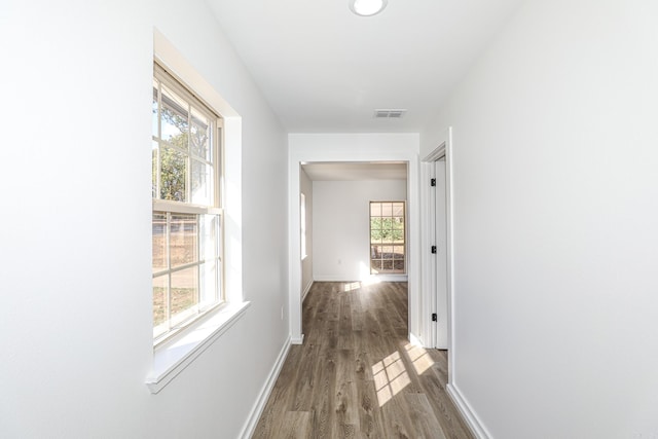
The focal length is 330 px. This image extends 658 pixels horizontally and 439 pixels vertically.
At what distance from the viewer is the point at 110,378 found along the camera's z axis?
869 mm

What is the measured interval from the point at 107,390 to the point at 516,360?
1.63 m

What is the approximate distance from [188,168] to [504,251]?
161 centimetres

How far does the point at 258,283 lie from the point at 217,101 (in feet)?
4.01

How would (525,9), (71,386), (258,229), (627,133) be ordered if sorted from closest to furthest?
1. (71,386)
2. (627,133)
3. (525,9)
4. (258,229)

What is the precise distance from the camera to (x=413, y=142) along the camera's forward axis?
140 inches

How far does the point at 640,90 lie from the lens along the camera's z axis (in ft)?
2.95

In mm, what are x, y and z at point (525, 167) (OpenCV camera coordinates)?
(873, -233, 1468)

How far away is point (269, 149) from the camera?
108 inches

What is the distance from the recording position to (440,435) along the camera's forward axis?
2.02 meters

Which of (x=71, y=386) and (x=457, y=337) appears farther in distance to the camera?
(x=457, y=337)

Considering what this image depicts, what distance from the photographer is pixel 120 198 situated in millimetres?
915

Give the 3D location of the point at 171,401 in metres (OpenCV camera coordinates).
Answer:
(-0.56, 0.65, 1.18)

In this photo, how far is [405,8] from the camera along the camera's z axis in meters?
1.51

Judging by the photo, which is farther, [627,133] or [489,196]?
[489,196]

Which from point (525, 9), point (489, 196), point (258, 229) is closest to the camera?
point (525, 9)

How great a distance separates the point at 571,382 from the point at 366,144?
9.27ft

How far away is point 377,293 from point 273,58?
5016 millimetres

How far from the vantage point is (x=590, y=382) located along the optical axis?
1.10 m

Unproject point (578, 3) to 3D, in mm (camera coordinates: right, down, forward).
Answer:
(856, -741, 1136)

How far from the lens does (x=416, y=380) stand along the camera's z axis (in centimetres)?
272

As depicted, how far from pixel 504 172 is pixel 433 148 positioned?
138cm

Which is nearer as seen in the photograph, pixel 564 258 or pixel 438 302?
pixel 564 258
